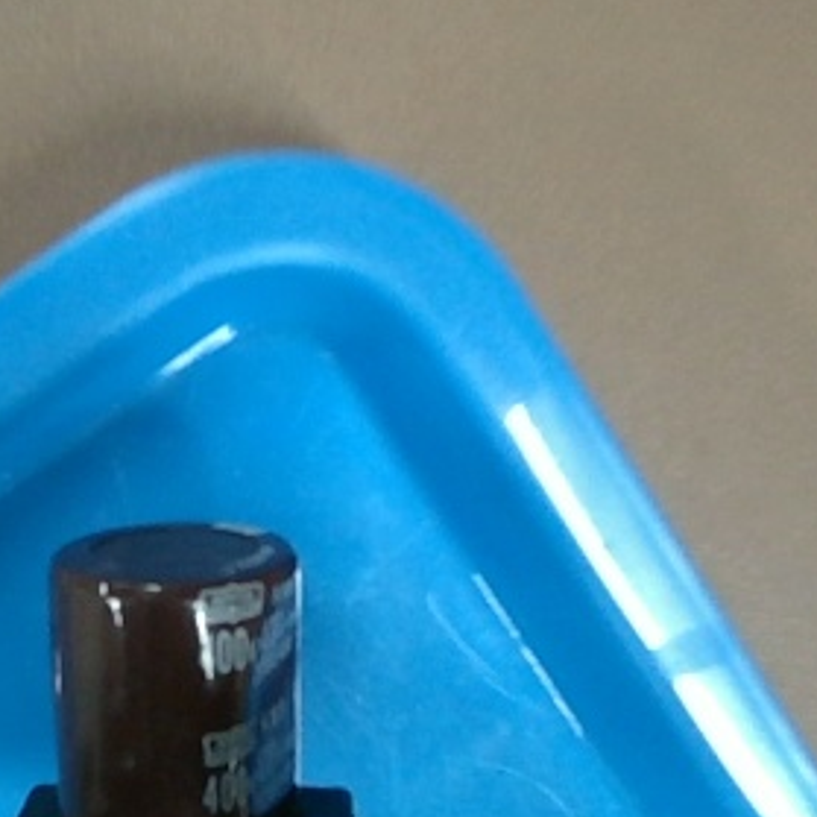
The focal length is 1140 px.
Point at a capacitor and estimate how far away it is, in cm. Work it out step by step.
Position in the image: (180, 742)
Edges: (57, 800), (294, 800)
Size in the image = 294 − 57 = 237 px
True size ≈ 2.8 cm
Distance = focal length × true size ÷ size in the image = 1140 × 2.8 ÷ 237 = 13.5 cm
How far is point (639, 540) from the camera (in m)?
0.150
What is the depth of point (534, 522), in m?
0.156
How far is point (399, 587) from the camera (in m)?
0.181
